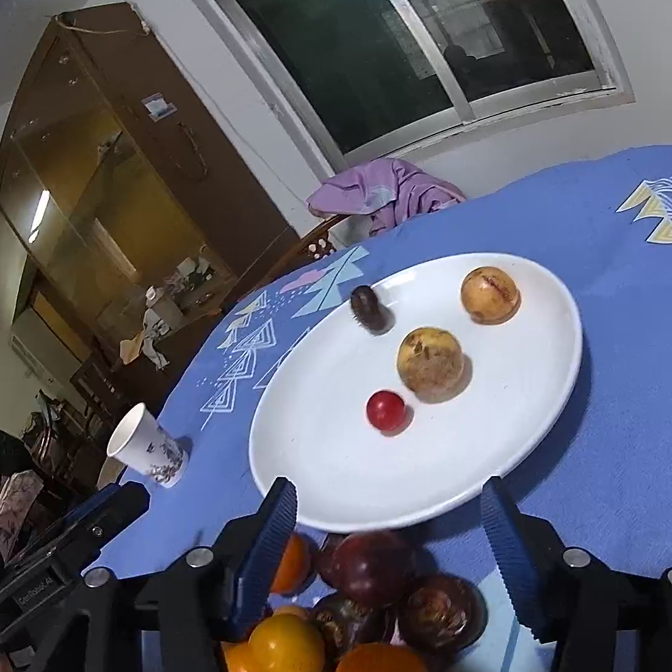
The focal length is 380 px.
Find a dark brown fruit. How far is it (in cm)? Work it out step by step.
Position in the image: (368, 307)
Edges: (353, 289), (384, 331)
Span in the image = sqrt((384 - 353)^2 + (331 - 289)^2) = 52 px
Real span: about 4.7 cm
Distance = focal length * real span / span in the image = 380 * 4.7 / 52 = 34.3 cm
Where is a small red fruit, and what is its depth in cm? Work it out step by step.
Position in the image: (386, 409)
Edges: (386, 390), (386, 431)
Span in the image = 431 - 390 = 41 px
Real span: about 2.6 cm
Distance = focal length * real span / span in the image = 380 * 2.6 / 41 = 24.1 cm
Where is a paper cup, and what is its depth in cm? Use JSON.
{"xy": [143, 449], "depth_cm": 33.7}
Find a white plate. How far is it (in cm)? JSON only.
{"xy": [326, 461], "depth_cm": 26.6}
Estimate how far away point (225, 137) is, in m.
1.108
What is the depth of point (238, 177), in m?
1.172
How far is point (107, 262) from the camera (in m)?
1.260
